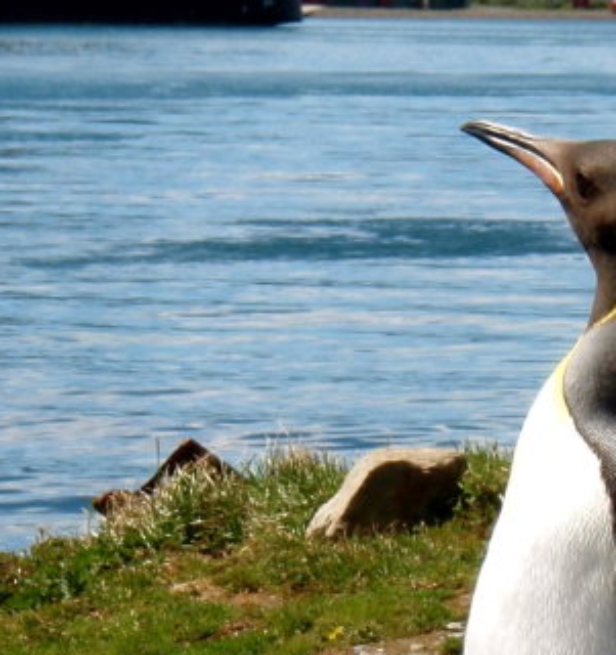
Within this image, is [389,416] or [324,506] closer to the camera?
[324,506]

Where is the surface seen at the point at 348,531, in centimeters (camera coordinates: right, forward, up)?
(18, 1042, -91)

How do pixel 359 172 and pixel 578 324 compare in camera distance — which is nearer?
pixel 578 324

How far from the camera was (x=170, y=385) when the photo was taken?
18.0 meters

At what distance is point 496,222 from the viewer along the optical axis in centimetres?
3061

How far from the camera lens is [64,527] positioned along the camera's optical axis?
43.2ft

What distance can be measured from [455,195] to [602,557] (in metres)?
30.4

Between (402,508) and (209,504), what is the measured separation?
1.11m

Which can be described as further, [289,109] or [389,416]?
[289,109]

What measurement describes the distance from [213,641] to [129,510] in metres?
2.30

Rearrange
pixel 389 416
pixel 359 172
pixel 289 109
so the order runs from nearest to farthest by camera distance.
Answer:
pixel 389 416 → pixel 359 172 → pixel 289 109

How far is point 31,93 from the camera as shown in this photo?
55025 mm

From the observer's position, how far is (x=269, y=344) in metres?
20.2

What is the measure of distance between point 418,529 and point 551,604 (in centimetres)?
632

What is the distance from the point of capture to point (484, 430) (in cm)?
1595

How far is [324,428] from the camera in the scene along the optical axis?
53.2ft

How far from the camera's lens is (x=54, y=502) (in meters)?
14.0

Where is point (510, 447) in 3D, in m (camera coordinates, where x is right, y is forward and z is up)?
(1.19, 13.63, -0.70)

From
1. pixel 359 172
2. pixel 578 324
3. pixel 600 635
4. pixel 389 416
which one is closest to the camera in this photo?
pixel 600 635

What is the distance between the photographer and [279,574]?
1002cm

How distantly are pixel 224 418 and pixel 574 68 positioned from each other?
59.3m

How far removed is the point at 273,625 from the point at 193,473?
220 centimetres

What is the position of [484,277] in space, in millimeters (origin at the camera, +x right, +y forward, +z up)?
(1876, 24786, 535)
